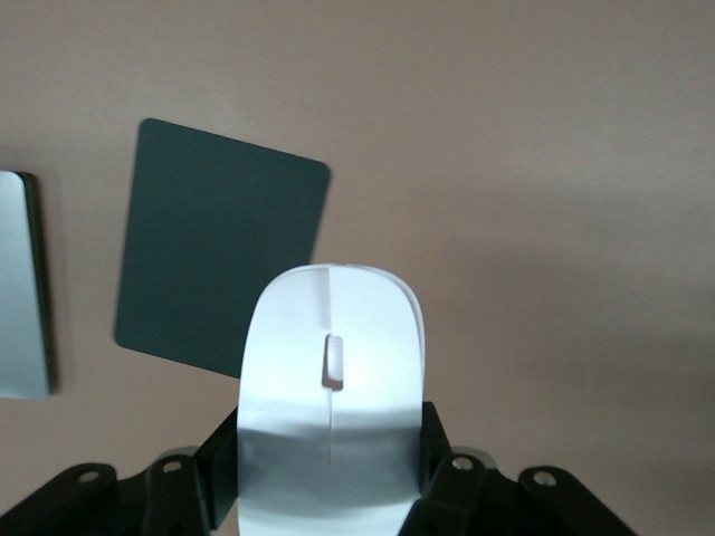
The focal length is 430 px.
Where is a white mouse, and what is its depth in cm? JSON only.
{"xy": [333, 381], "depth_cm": 13.1}
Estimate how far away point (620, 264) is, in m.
0.361
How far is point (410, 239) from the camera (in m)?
0.364
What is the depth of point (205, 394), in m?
0.408
